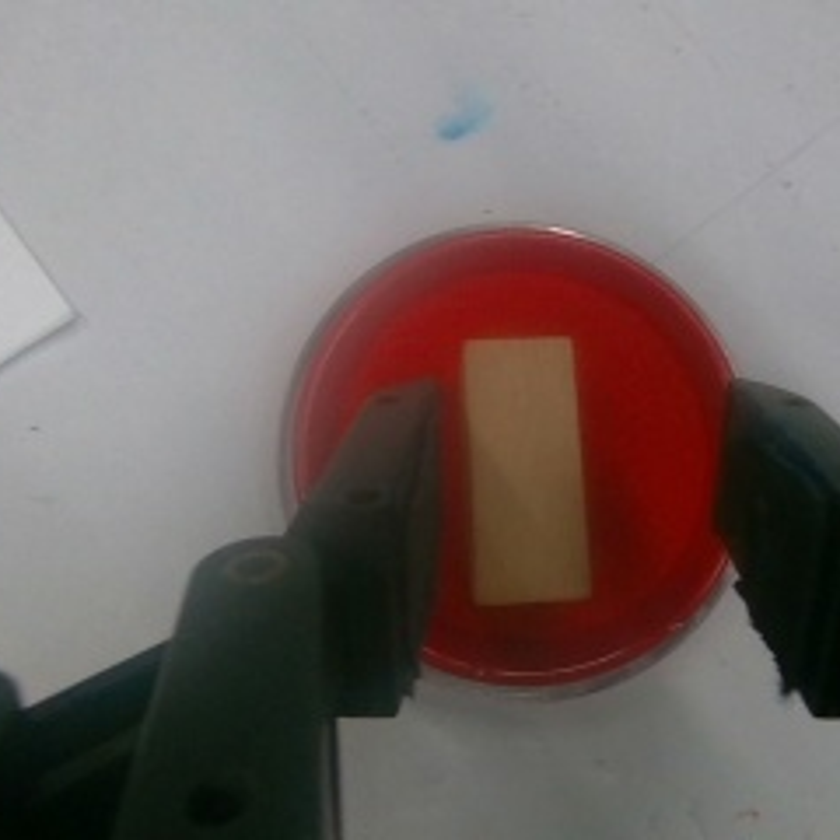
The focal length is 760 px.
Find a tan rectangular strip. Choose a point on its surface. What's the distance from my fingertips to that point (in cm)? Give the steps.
Where the fingertips would meet: at (580, 463), depth: about 11.2 cm
Tan rectangular strip: at (526, 470), depth: about 8.7 cm
Forward = object depth - fingertip depth = 8.7 - 11.2 = -2.5 cm
Right of the fingertips: about -0.8 cm
Down from the fingertips: about -0.1 cm
Distance = sqrt(forward^2 + right^2 + down^2) = sqrt((-2.5)^2 + (-0.8)^2 + (-0.1)^2) = 2.6 cm
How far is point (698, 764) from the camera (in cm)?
13.2
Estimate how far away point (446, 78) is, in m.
0.152
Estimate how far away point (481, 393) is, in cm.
8.8
